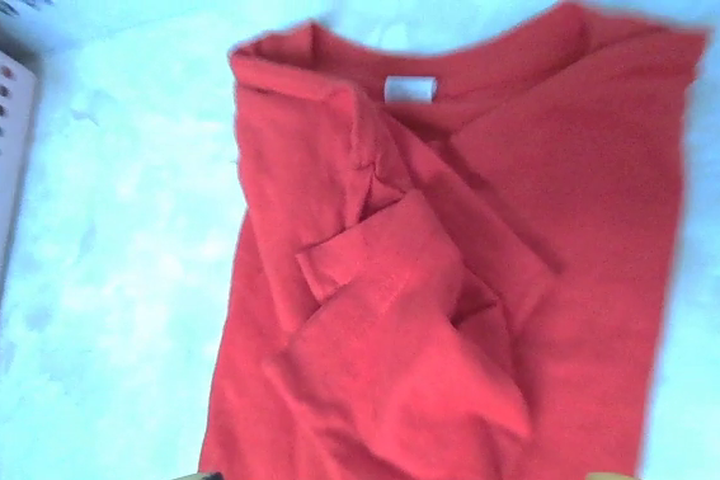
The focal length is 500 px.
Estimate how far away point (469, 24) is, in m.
0.25
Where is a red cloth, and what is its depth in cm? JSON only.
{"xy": [452, 266], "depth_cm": 19.4}
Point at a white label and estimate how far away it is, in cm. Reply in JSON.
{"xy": [401, 88], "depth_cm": 25.1}
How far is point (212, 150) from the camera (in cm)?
29.6
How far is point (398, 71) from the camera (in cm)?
25.4
